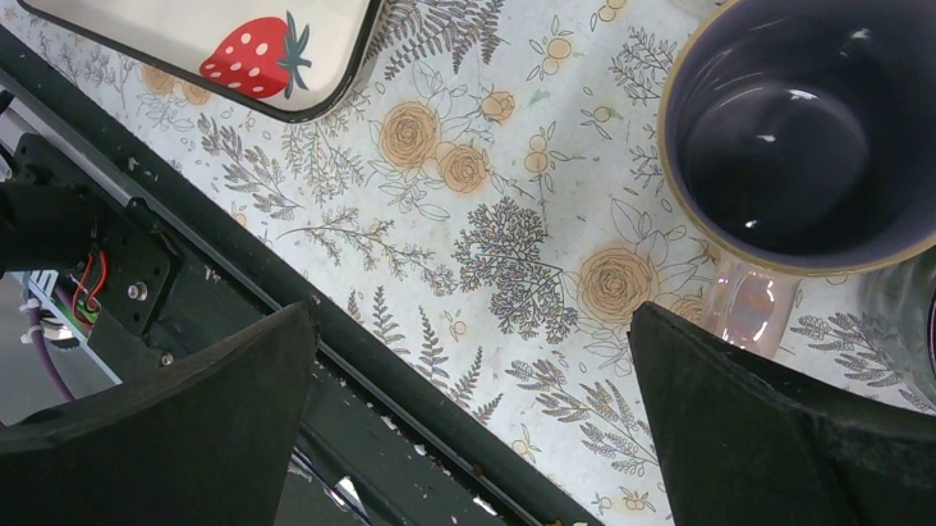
Which side of the mug at (x=836, y=136) would you tap to send it away from the middle of the picture, right or left? Answer: left
Where would you grab the mug at (x=836, y=136), its right or left side, to pull it out toward the nearest side edge of the image? Answer: right
A scanner reads this picture one horizontal line at a time, beginning with the top line. Which of the mug at (x=836, y=136) or the handle at (x=753, y=293) does it reach first? Answer: the mug
